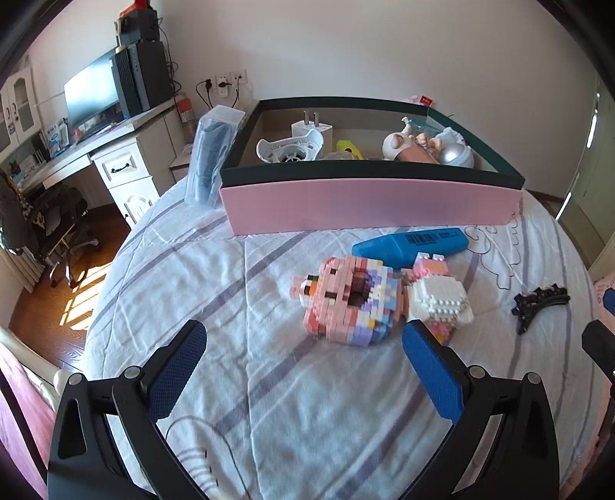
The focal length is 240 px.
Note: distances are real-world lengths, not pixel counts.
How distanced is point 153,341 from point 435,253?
0.20 metres

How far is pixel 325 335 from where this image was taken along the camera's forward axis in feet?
0.41

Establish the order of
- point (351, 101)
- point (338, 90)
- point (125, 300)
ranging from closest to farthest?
point (125, 300) < point (351, 101) < point (338, 90)

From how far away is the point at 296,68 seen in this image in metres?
0.95

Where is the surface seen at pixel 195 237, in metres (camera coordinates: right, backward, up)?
(-0.088, -0.181, 0.013)

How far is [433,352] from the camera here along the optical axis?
0.251 ft

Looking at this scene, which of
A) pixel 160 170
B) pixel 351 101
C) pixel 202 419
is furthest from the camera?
pixel 160 170

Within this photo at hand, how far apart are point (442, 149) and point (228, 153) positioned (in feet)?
0.75

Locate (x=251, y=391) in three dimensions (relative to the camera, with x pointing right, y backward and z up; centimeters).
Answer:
(-2.6, -10.4, -7.0)

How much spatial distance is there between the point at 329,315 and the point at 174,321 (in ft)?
0.32

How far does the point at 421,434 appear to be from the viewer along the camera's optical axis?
0.08 m

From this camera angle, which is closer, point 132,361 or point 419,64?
point 132,361

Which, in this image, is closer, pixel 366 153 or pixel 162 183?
pixel 366 153

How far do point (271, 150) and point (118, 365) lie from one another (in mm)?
199

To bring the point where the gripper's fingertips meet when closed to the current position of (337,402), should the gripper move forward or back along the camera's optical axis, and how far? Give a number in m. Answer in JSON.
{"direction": "back", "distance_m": 0.031}

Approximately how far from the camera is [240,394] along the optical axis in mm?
103

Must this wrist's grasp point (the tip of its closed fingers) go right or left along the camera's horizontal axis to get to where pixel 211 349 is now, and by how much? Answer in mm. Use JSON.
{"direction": "left", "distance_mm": 52}

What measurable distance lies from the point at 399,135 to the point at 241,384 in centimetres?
25.5

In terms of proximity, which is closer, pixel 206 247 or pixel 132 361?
pixel 132 361

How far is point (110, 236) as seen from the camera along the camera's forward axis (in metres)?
1.28

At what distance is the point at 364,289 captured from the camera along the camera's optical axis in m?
0.13

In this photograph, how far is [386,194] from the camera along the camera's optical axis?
6.35 inches

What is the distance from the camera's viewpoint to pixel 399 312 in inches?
4.66

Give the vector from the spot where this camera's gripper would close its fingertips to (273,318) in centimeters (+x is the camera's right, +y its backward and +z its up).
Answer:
(-1.7, -0.3, -0.3)

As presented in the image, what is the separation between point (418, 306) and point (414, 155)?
0.15 metres

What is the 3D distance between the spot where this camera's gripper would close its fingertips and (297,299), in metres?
0.01

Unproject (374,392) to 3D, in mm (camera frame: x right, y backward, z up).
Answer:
(36, -101, -70)
